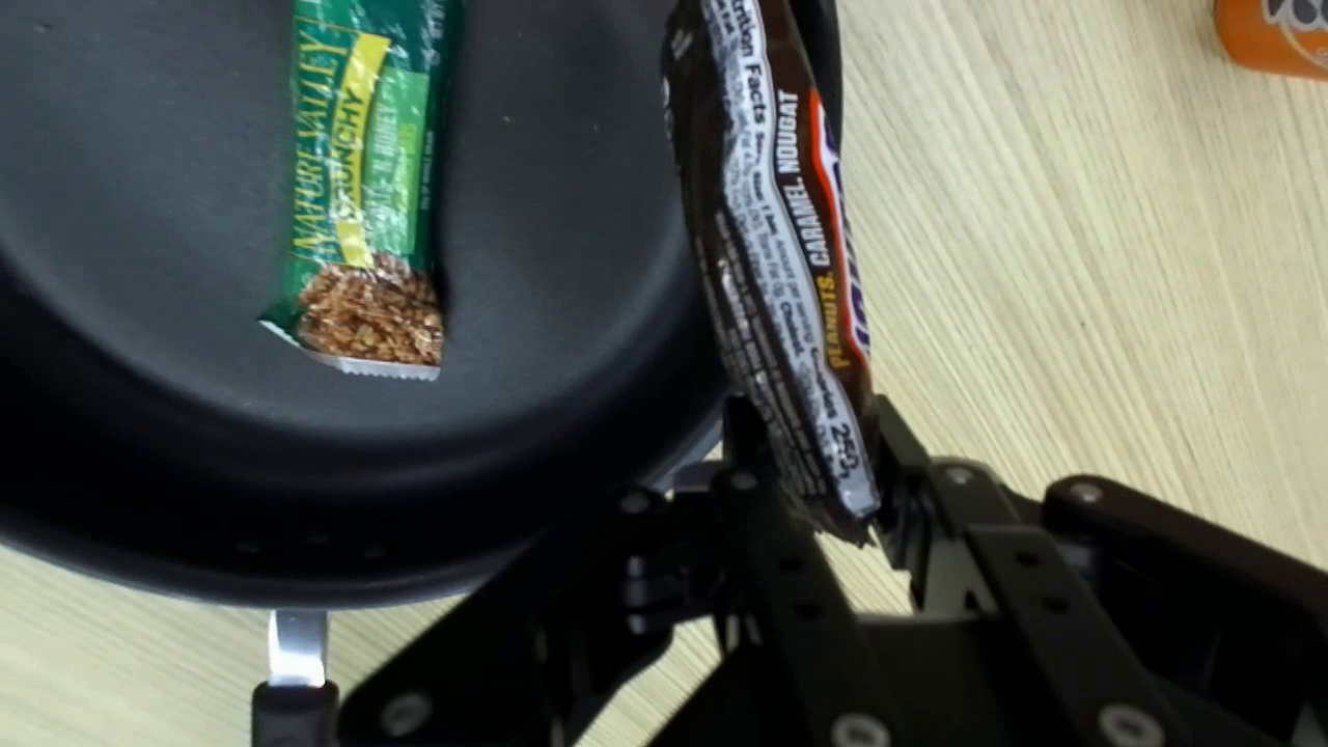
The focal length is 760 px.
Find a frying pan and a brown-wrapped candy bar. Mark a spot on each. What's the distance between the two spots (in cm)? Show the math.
Frying pan: pixel (232, 475), depth ≈ 26.1 cm
Brown-wrapped candy bar: pixel (749, 128), depth ≈ 13.4 cm
Difference in the image plane ≈ 18.3 cm
Depth difference = 26.1 - 13.4 = 12.7 cm
Total distance = sqrt(difference in the image plane^2 + depth difference^2) = sqrt(18.3^2 + 12.7^2) = 22.3 cm
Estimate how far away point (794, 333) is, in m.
0.14
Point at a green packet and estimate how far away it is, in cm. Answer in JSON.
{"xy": [357, 312], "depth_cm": 24.5}
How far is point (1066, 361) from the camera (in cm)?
32.4
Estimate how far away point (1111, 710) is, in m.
0.07
